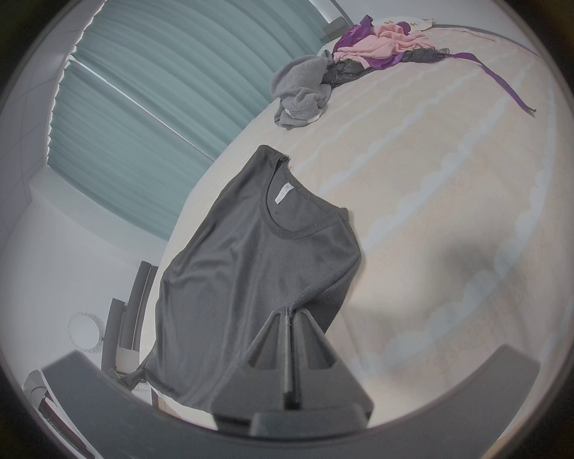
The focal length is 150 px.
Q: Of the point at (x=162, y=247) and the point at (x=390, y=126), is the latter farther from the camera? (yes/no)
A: No
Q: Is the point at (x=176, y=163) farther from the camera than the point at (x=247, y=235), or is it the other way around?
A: The point at (x=176, y=163)
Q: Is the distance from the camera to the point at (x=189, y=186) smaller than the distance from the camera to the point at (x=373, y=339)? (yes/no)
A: No
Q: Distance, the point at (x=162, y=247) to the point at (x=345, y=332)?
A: 280.2 centimeters
